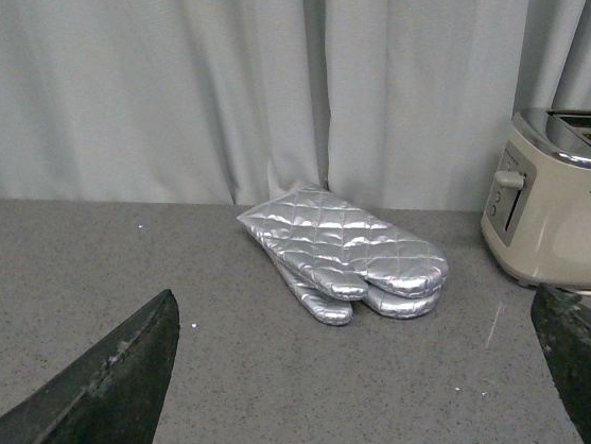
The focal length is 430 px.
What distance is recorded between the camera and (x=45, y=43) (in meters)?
0.568

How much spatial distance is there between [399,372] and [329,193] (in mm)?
300

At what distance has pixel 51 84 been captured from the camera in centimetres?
59.8

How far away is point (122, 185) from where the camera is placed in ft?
2.242

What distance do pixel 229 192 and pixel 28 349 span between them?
0.346 meters

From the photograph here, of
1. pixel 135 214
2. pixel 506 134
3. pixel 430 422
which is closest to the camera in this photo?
pixel 430 422

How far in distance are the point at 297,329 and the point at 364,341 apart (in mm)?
74

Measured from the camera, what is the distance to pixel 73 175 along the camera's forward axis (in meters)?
0.679

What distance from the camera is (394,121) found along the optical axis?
61.0 cm

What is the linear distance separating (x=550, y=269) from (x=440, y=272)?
0.452ft

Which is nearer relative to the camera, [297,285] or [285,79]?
[297,285]

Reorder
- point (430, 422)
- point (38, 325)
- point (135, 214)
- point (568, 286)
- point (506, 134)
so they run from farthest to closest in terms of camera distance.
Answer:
point (135, 214) → point (506, 134) → point (568, 286) → point (38, 325) → point (430, 422)

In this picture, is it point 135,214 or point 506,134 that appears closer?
point 506,134

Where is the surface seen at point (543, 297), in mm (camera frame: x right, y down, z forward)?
(56, 17, 93)

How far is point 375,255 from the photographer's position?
52.0 cm

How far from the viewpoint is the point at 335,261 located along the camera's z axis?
1.695 ft

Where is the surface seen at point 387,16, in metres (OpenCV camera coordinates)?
(0.117, -0.260, 0.530)

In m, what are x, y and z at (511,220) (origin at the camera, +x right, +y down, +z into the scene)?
(0.263, -0.002, 0.503)

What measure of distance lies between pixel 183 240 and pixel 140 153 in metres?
0.156

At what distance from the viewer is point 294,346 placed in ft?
1.472

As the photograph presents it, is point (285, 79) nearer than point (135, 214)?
Yes

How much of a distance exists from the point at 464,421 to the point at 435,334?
0.105 metres

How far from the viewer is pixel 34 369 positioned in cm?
42.3
